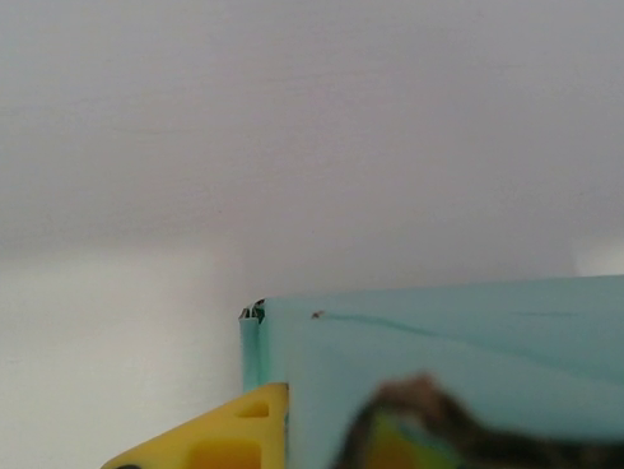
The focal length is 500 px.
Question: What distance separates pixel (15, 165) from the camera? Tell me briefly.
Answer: 197 millimetres or so.

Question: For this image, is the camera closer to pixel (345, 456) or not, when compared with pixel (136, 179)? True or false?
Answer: True.

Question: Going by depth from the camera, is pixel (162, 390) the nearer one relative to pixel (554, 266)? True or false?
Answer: True.

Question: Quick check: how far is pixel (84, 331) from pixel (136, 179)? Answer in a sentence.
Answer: They're about 64 millimetres apart.

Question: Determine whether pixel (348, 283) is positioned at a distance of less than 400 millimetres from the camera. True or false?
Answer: True.

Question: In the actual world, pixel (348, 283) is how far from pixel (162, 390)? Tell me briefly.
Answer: About 86 millimetres, straight-line.

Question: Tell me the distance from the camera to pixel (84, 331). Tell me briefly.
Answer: Roughly 193 millimetres from the viewpoint.

